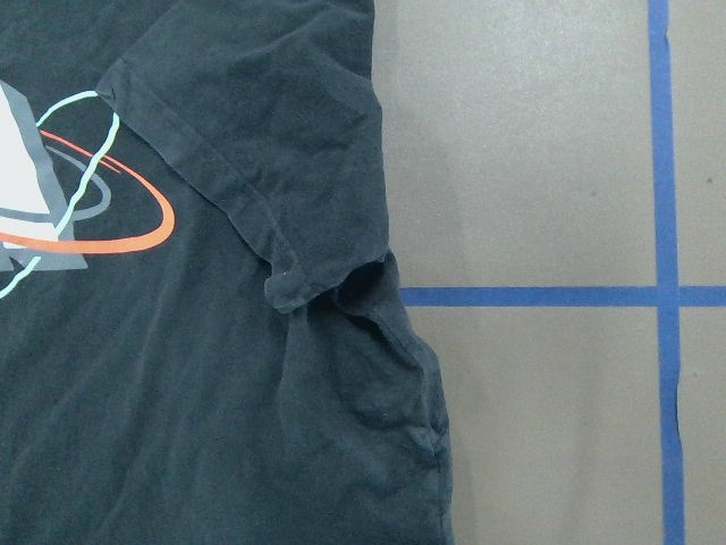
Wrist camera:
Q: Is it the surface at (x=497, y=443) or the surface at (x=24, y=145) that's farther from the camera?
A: surface at (x=24, y=145)
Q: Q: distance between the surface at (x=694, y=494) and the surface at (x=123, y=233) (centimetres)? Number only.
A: 32.4
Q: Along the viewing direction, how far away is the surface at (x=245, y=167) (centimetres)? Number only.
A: 27.7
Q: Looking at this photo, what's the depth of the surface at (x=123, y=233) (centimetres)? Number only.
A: 29.6
